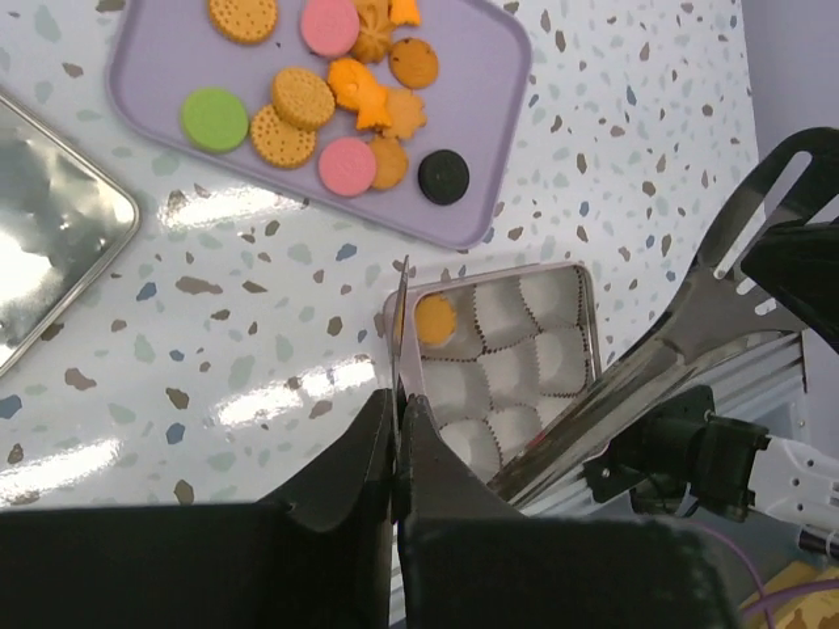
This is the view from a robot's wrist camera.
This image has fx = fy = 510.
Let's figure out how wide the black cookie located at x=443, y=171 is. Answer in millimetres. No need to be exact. roughly 45mm
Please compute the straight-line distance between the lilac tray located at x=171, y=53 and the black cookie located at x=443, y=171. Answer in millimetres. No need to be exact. roughly 217mm
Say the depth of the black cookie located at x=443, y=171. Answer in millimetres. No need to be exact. roughly 433mm
